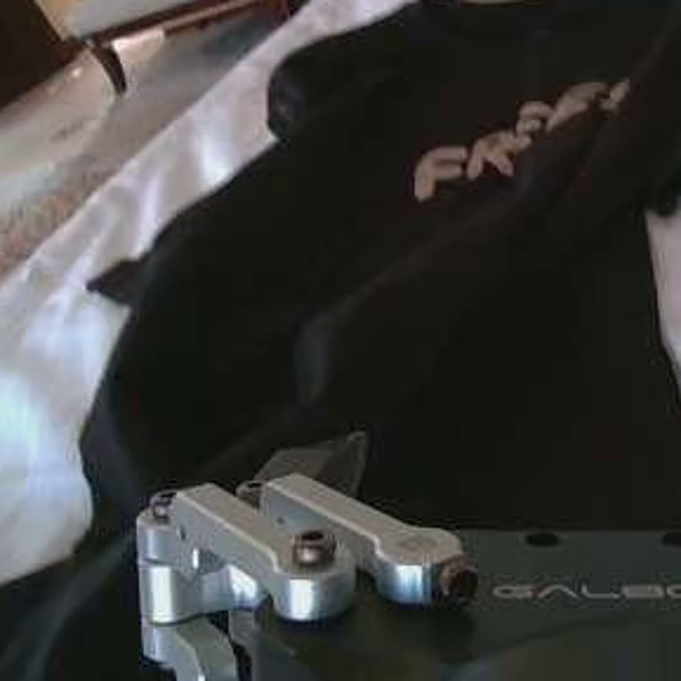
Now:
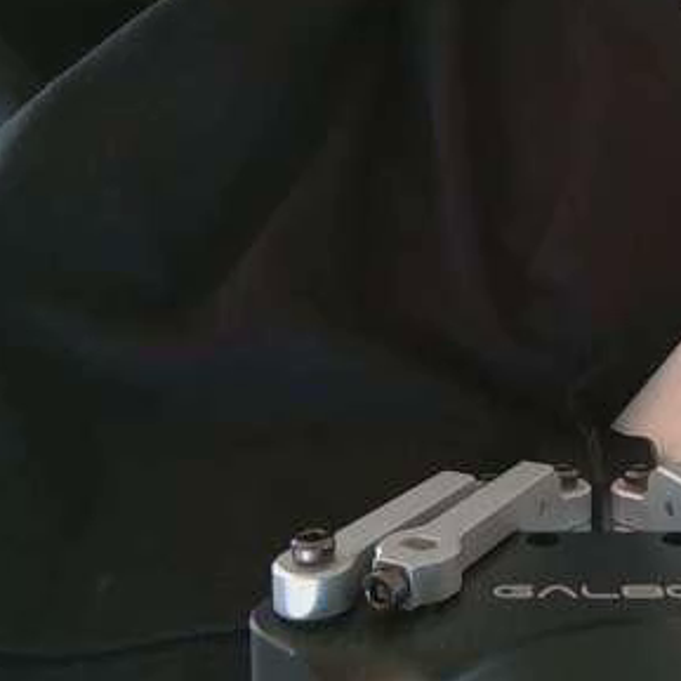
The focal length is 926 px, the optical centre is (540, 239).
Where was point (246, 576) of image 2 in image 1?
out of view
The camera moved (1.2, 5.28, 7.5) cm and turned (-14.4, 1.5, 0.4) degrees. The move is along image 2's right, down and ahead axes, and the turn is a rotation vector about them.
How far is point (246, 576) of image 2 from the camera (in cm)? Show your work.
Match in image 1: out of view, so can't triangulate
Depth by eye ≈ 20.4 cm
